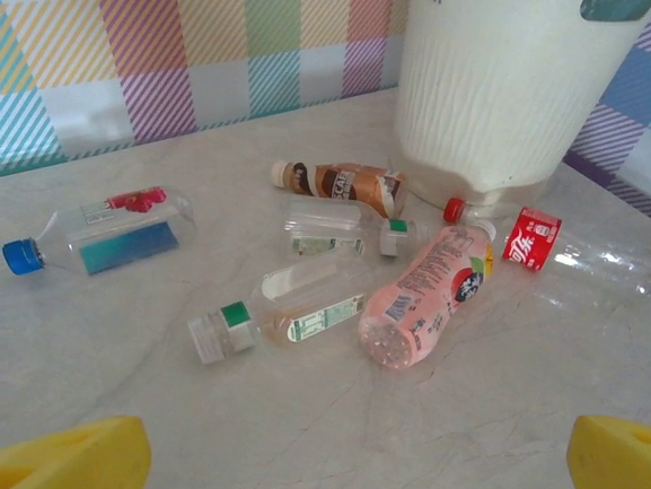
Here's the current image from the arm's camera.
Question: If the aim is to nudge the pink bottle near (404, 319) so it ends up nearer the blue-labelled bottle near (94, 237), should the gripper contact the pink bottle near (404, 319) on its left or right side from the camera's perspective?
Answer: right

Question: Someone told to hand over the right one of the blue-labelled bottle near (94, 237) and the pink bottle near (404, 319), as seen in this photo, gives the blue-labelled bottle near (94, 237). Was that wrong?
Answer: yes

